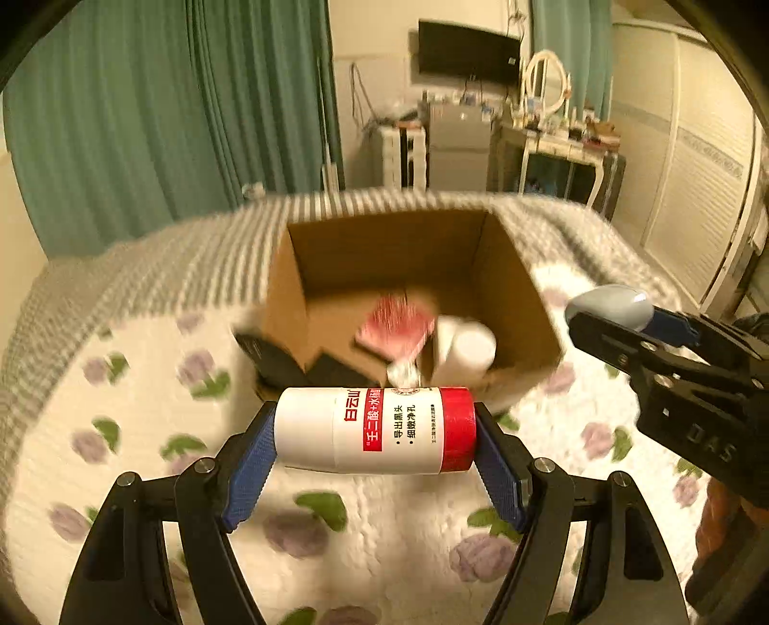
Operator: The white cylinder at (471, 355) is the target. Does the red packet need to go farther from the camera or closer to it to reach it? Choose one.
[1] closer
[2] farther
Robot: 1
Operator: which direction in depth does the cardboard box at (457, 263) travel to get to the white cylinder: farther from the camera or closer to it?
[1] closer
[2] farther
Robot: 1
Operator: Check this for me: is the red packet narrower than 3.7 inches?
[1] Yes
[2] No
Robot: 1
